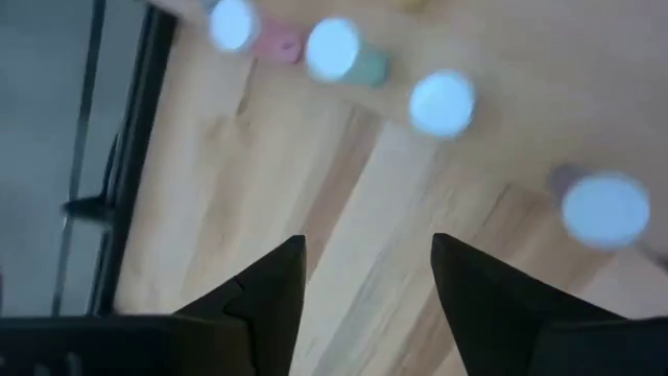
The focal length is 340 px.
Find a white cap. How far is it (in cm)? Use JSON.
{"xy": [442, 103], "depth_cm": 14.2}
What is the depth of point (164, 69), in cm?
33.3
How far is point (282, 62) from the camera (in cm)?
23.6
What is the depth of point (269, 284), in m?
0.071
